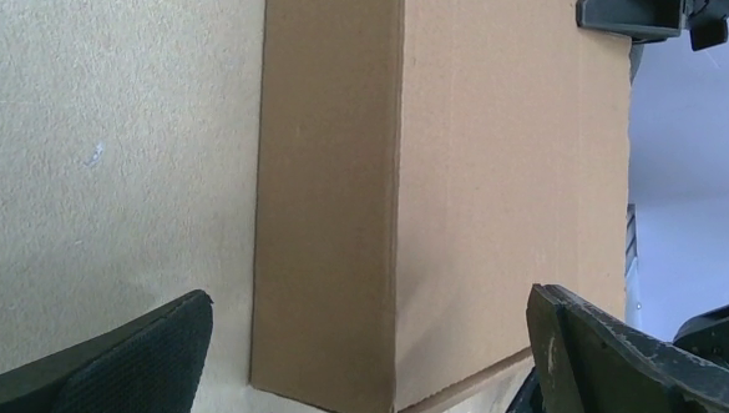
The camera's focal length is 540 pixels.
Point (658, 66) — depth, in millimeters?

Estimated at 620 mm.

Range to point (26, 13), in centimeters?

It's 13.3 cm away.

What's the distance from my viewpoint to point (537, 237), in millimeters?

Point (537, 237) sits about 238 mm away.

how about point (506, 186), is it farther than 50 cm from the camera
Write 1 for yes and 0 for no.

0

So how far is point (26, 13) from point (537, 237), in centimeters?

Estimated: 20.0 cm.

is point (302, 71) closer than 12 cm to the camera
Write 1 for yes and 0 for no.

0

